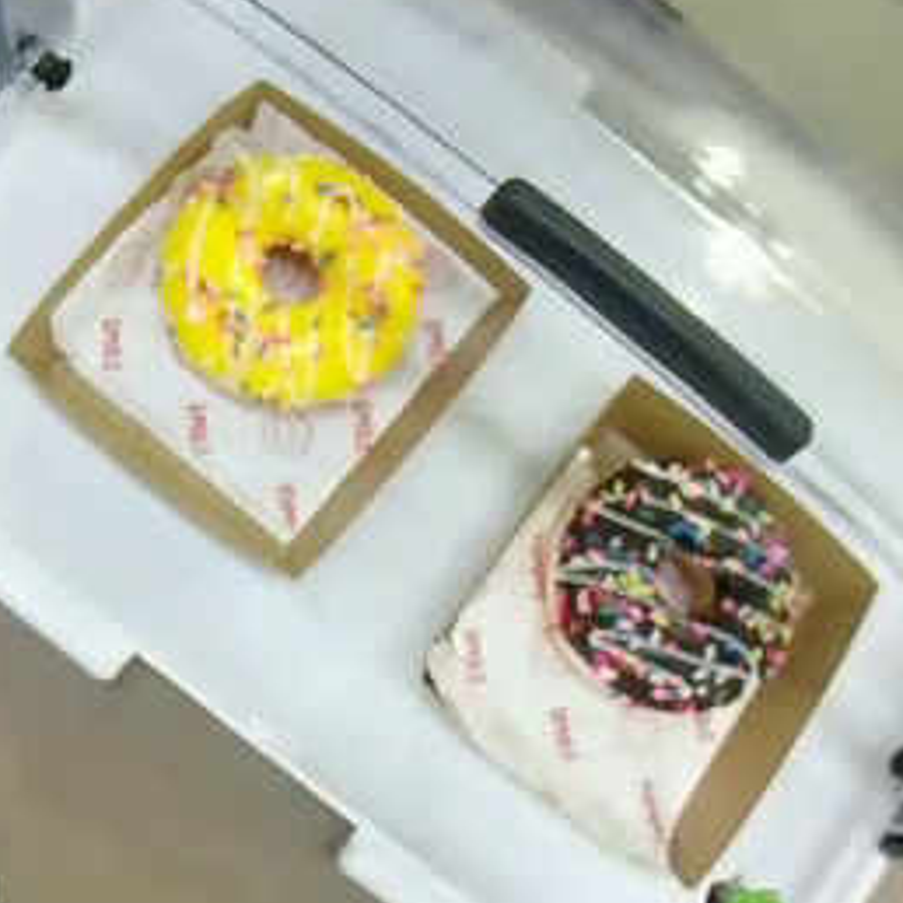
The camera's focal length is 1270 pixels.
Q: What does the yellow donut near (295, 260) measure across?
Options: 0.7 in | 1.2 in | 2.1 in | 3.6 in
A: 3.6 in
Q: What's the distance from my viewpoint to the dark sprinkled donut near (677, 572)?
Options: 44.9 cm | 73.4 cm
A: 44.9 cm
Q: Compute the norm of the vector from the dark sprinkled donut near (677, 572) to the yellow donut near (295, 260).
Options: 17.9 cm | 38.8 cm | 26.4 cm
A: 17.9 cm
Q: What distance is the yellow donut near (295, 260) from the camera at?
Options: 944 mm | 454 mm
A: 454 mm
